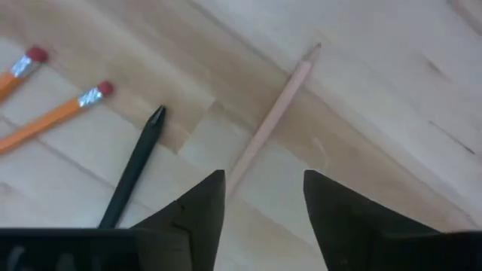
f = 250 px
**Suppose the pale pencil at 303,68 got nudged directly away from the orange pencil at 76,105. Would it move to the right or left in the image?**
Right

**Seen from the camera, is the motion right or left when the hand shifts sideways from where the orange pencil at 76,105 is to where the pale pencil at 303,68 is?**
Right

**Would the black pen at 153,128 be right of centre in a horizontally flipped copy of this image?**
Yes

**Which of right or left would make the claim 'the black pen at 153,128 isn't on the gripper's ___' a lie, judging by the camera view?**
Left

